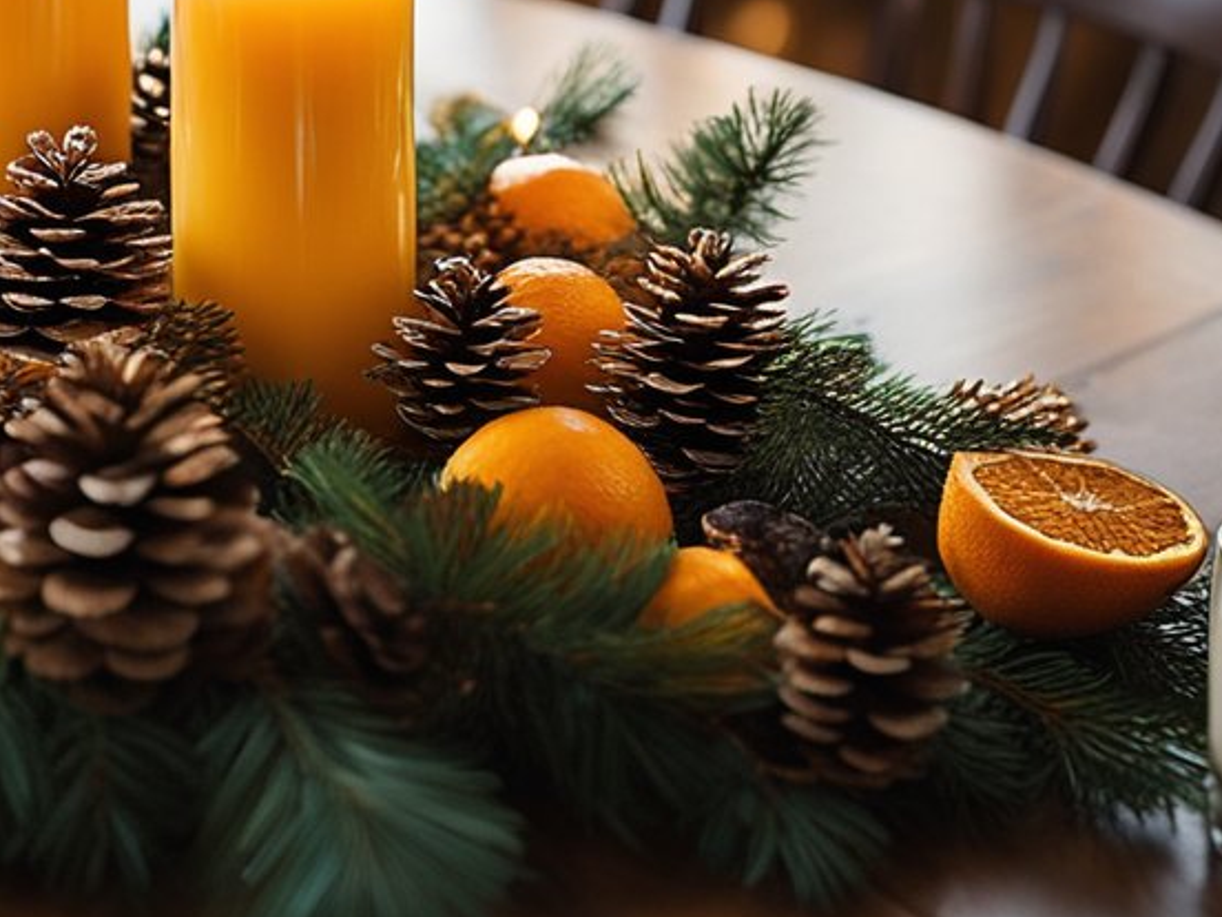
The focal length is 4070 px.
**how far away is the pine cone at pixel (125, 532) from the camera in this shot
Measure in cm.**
It's 104.4 cm away.

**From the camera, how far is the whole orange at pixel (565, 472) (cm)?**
The whole orange at pixel (565, 472) sits about 113.1 cm away.

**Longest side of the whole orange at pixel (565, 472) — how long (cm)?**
around 6.2 cm

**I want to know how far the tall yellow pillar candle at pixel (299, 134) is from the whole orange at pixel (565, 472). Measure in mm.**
Around 126 mm, point to point.

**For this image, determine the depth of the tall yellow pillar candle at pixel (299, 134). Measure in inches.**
It's about 46.2 in away.

